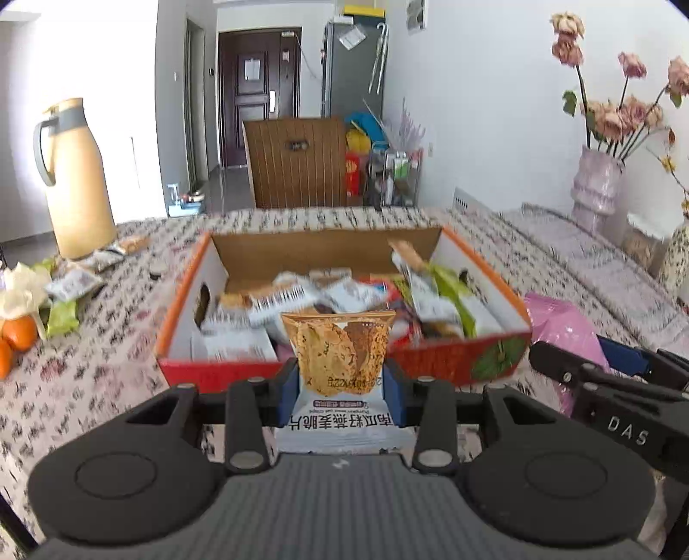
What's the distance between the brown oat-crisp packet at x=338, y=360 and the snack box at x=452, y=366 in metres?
About 0.150 m
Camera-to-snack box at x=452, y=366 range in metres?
About 0.259 m
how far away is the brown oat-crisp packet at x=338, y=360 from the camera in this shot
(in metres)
About 0.150 m
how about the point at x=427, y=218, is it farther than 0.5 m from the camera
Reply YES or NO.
YES
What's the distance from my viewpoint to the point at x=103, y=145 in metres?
About 2.010 m
